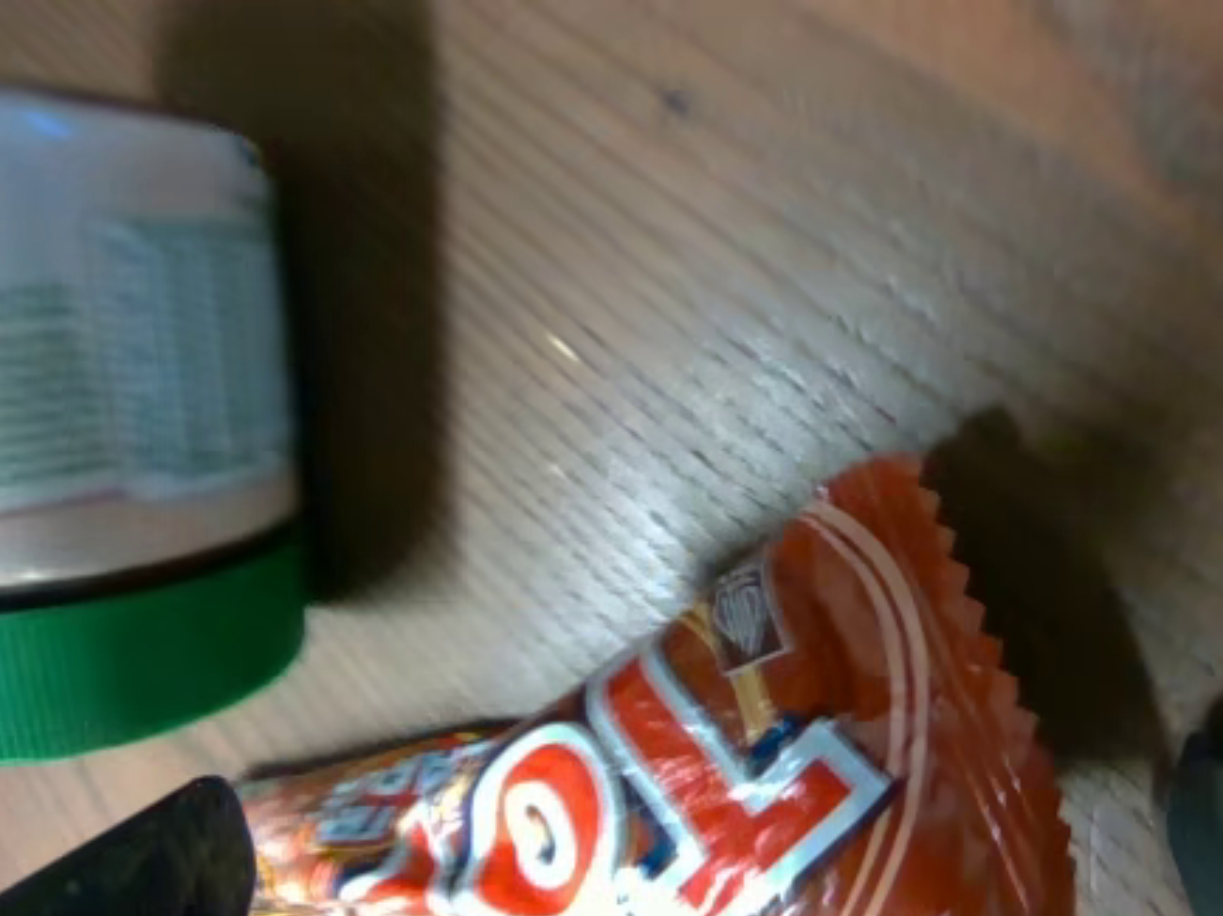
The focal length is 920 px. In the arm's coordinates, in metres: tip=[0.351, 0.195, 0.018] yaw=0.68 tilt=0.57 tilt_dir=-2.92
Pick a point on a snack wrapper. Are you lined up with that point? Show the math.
Snack wrapper: at (779, 799)
Going straight down, the gripper lands at: (687, 835)
Gap right in the image ≈ 0.010 m
Gap up in the image ≈ 0.006 m
Image right, in the arm's axes = (cos(yaw), sin(yaw)) = (cos(0.68), sin(0.68)) = (0.778, 0.629)
Image up, in the arm's axes = (-sin(yaw), cos(yaw)) = (-0.629, 0.778)
Move = gap right · image right + gap up · image up = 0.010 · (0.778, 0.629) + 0.006 · (-0.629, 0.778) = (0.004, 0.011) m
Goal = tip + move = (0.351, 0.195) + (0.004, 0.011) = (0.355, 0.206) m
Length of the move = √(0.004² + 0.011²) = 0.012 m
Lined up (within 0.02 m)? 0.012 < 0.02, so yes
